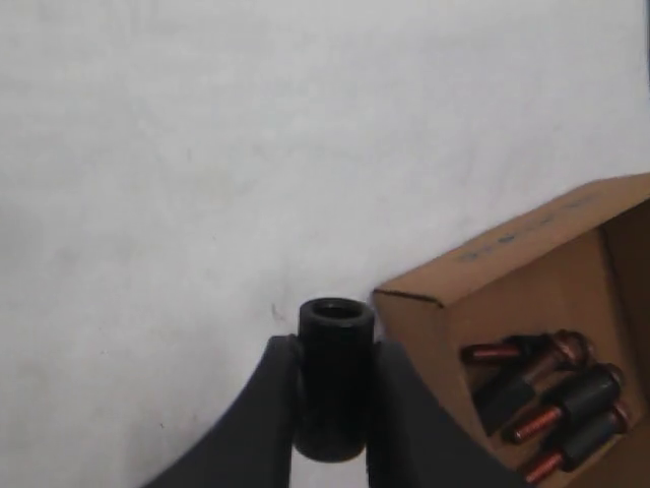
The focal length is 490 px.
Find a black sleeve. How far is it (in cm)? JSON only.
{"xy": [335, 398], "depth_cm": 10.5}
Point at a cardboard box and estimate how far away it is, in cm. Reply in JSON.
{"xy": [488, 276], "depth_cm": 18.8}
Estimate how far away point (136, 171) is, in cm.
17.8
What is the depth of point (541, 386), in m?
0.251
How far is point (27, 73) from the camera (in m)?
0.163
